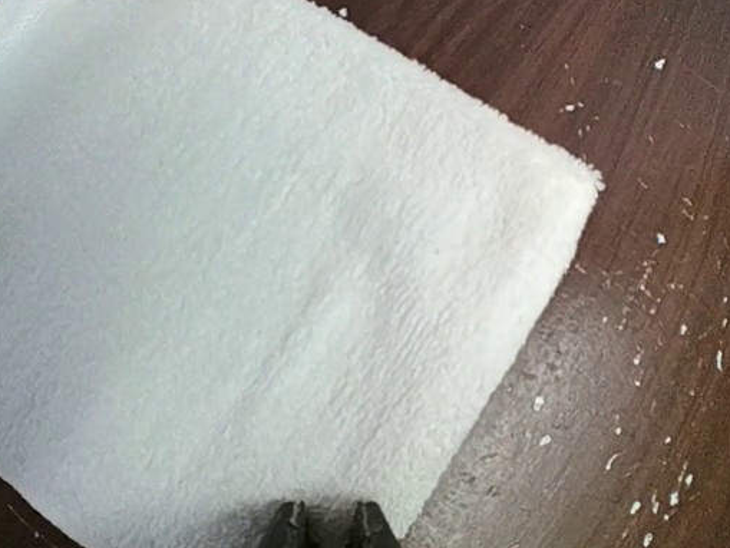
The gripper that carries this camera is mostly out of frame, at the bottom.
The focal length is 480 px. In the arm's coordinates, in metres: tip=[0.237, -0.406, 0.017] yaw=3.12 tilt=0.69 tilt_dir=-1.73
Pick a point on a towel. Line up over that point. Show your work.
Towel: pixel (208, 264)
Spot straight below the gripper: (326, 518)
Offset right in the image ≈ -0.026 m
Offset up in the image ≈ 0.054 m
Image right, in the arm's axes = (cos(yaw), sin(yaw)) = (cos(3.12), sin(3.12)) = (-1.000, 0.022)
Image up, in the arm's axes = (-sin(yaw), cos(yaw)) = (-0.022, -1.000)
Move = offset right × image right + offset up × image up = -0.026 × (-1.000, 0.022) + 0.054 × (-0.022, -1.000) = (0.025, -0.055) m
Goal = tip + move = (0.237, -0.406) + (0.025, -0.055) = (0.262, -0.461) m
Distance to move = √(0.025² + (-0.055)²) = 0.060 m
Already lined up (within 0.02 m)? 0.060 ≥ 0.02, so no
